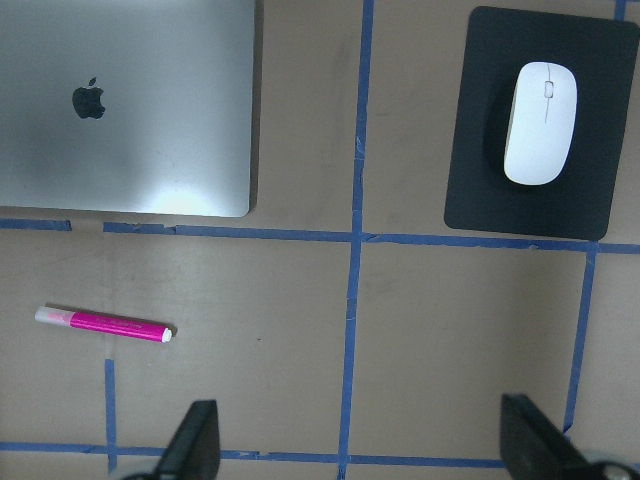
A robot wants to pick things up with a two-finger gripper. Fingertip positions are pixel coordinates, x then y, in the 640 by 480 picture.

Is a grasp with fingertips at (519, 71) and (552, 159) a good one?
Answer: No

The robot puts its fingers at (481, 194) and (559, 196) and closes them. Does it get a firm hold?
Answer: No

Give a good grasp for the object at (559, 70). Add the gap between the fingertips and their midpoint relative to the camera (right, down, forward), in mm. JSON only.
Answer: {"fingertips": [[493, 121], [575, 128]], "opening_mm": 80, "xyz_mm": [201, -109, 440]}

